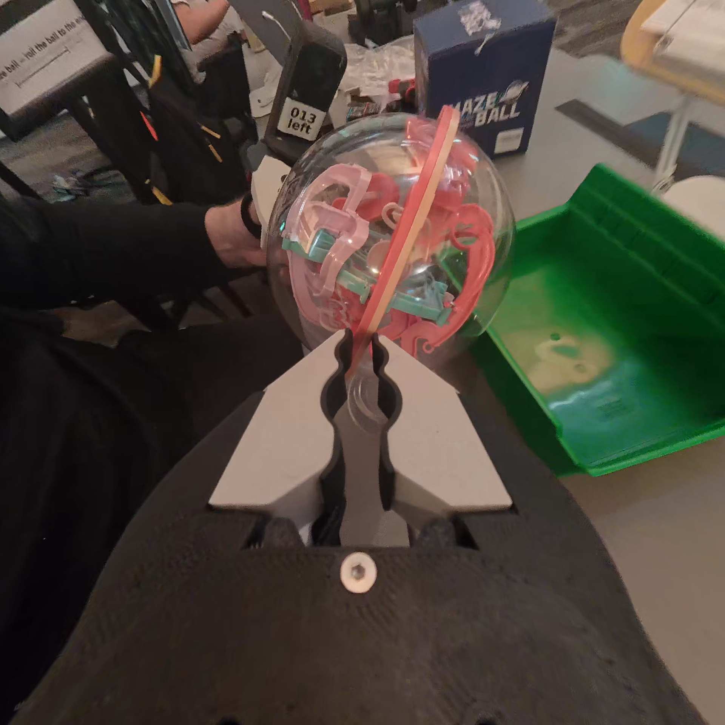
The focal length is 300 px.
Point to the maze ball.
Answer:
(384, 242)

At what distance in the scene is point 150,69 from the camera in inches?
61.94

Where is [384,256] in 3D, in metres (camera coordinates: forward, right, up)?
(0.144, 0.010, 0.050)

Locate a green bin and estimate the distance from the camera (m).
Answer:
[608,333], 0.343 m

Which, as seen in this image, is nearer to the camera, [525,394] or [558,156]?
[525,394]

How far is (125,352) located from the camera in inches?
16.98

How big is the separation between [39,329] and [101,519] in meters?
0.217

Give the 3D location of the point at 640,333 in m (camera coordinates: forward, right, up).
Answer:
(0.336, 0.306, 0.032)

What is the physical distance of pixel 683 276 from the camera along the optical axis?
11.46 inches

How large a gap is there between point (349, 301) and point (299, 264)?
0.033m

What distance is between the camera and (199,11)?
1.356 m

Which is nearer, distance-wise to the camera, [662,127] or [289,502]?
[289,502]

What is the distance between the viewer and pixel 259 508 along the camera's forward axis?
6.3 cm

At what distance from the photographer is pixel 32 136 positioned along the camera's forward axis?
11.099 feet

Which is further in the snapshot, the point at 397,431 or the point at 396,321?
the point at 396,321

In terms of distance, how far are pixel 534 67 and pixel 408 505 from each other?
2.070 feet

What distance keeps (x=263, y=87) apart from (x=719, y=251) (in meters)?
1.272

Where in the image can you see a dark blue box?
(486,79)

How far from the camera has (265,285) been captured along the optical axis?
4.982 feet

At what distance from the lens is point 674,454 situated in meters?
0.277
